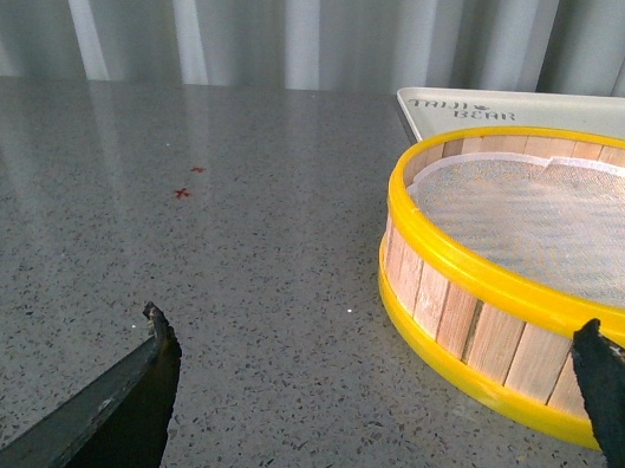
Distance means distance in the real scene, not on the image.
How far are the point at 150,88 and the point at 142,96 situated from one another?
0.041 meters

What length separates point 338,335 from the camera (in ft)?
0.805

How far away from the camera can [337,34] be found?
0.648 m

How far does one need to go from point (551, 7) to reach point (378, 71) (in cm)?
23.8

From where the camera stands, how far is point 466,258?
0.192m

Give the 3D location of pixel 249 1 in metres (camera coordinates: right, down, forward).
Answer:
(-0.084, -0.313, 0.645)

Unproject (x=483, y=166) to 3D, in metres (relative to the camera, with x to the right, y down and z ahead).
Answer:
(0.125, -0.050, 0.341)

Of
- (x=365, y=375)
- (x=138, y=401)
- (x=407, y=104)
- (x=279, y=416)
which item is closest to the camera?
(x=138, y=401)

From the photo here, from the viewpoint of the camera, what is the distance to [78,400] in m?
0.076

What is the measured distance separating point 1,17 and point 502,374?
77.1 cm

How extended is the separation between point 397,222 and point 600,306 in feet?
0.317

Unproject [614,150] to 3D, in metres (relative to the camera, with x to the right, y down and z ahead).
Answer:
(0.214, -0.059, 0.325)

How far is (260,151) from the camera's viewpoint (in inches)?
18.36

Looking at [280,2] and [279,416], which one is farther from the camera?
[280,2]

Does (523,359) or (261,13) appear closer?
(523,359)

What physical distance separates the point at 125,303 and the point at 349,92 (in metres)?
0.496

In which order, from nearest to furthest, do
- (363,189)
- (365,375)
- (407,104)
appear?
(365,375)
(363,189)
(407,104)

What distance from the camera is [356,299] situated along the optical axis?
0.271 meters

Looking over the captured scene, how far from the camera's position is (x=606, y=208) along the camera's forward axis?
314mm

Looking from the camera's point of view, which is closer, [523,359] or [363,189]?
[523,359]

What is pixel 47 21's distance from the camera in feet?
2.214

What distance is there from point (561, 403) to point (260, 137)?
390mm

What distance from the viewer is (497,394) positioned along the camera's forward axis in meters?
0.198
